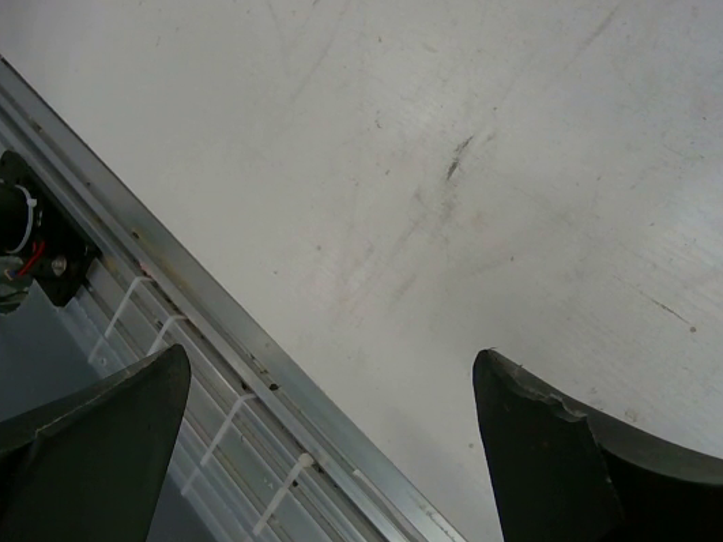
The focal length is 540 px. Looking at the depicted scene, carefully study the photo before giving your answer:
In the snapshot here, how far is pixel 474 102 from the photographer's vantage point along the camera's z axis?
1.030ft

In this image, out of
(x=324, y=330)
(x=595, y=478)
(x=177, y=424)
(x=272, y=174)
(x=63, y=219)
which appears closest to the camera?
(x=595, y=478)

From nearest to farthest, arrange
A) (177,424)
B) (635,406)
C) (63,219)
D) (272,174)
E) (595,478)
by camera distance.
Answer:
1. (595,478)
2. (177,424)
3. (635,406)
4. (272,174)
5. (63,219)

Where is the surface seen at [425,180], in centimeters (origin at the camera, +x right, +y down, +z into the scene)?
(3.8, -5.4, 32.3)

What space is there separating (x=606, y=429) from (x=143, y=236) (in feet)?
1.418

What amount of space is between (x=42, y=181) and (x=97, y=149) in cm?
8.5

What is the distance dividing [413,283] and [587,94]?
137 mm

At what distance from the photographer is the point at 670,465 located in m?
0.069

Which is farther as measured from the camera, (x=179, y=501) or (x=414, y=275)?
(x=179, y=501)

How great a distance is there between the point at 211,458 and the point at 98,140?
0.310 meters

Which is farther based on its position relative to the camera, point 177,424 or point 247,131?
point 247,131

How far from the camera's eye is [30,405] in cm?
49.6

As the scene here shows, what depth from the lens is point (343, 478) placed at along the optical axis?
0.324 meters

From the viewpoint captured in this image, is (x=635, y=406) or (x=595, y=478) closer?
(x=595, y=478)

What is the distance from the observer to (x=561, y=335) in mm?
272

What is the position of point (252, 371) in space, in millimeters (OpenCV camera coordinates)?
(-77, 71, 373)

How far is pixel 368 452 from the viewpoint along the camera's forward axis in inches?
12.52

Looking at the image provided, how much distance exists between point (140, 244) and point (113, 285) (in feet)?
0.144

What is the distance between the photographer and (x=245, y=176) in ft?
1.296

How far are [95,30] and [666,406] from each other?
0.566m

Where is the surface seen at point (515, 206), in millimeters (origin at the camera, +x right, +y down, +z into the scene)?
(84, -35, 293)

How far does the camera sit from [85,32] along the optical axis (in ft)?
1.730

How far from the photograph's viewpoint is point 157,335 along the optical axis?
0.422 m
